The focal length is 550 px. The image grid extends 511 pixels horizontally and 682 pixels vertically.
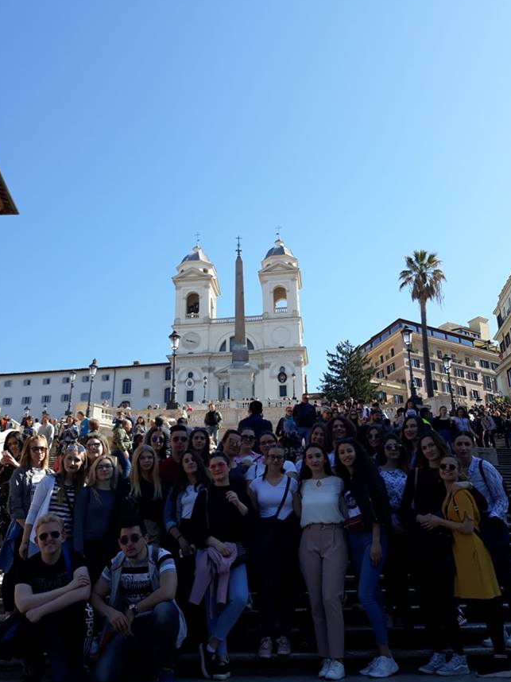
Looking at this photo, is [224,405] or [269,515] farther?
[224,405]

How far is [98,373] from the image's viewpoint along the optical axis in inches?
2926

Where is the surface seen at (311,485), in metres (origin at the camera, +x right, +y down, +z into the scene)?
(0.53, 1.37, 5.18)

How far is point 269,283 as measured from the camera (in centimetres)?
7324

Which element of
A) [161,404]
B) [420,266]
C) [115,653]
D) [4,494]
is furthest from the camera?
[161,404]

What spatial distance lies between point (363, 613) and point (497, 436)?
20.0 meters

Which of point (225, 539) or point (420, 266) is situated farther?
point (420, 266)

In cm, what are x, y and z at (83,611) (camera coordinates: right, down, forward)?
(-141, 223, 448)

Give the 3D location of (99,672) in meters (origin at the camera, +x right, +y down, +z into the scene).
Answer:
(-1.19, 2.54, 4.16)

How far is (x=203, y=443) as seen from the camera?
6.49 meters

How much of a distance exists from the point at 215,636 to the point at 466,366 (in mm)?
78223

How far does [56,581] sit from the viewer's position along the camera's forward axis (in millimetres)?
4501

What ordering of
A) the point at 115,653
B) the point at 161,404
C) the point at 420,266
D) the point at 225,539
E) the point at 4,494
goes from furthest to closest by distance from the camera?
the point at 161,404, the point at 420,266, the point at 4,494, the point at 225,539, the point at 115,653

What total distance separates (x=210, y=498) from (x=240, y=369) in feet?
127

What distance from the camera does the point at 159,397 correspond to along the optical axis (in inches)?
2811

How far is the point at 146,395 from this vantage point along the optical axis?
7204cm

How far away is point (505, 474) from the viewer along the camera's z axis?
12926 millimetres

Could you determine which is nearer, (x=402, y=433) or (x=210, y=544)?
(x=210, y=544)

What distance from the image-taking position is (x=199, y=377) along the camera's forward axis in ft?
222

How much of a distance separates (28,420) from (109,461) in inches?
501

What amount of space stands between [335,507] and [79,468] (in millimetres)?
2517

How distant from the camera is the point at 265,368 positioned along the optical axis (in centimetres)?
6729

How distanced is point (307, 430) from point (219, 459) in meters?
7.33
